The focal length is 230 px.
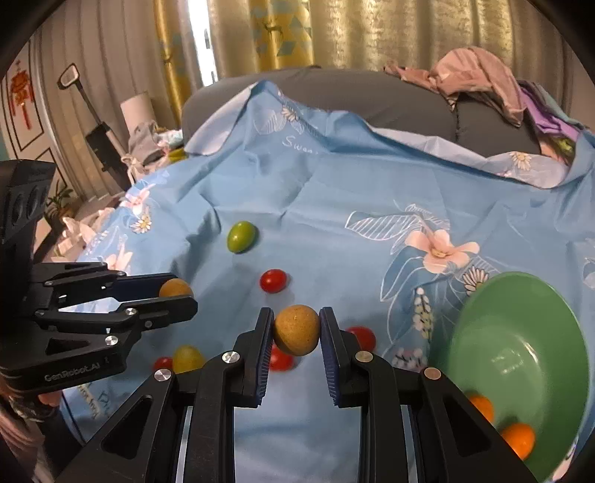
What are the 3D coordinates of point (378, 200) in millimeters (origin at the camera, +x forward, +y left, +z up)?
(338, -130, 87)

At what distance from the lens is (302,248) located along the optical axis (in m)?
0.286

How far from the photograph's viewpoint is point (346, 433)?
0.441 ft

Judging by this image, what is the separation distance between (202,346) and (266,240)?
159 mm

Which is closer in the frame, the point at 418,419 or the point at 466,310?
the point at 418,419

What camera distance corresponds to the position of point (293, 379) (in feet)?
0.598

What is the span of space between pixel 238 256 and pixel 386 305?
189mm

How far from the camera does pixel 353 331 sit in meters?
0.185

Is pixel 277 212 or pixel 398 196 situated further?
pixel 398 196

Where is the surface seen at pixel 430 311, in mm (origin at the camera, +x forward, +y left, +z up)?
(179, -122, -51)

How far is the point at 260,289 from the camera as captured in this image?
253 millimetres

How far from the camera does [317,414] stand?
0.157 m

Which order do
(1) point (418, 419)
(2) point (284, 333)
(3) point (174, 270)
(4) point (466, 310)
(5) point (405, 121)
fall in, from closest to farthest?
(1) point (418, 419)
(2) point (284, 333)
(4) point (466, 310)
(3) point (174, 270)
(5) point (405, 121)

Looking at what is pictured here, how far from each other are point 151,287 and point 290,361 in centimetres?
12.7

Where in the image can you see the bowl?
[521,334]

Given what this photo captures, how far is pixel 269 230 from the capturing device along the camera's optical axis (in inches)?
12.04

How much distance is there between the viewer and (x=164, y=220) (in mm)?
332

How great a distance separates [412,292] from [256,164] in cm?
36.5
